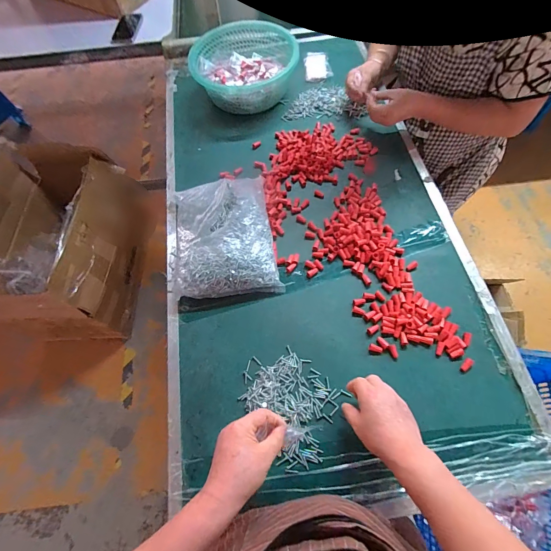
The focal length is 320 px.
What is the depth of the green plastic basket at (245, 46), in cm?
85.3
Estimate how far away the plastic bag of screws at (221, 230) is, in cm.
64.5
